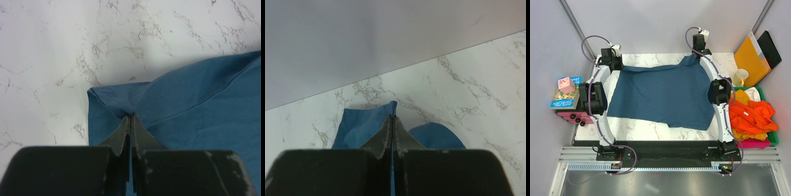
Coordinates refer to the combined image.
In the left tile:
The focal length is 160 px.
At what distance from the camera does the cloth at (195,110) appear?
Around 26.3 cm.
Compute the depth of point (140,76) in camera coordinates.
25.4 cm or so.
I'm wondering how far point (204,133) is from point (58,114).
My estimate is 23.4 cm.
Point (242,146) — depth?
About 26.9 cm from the camera.
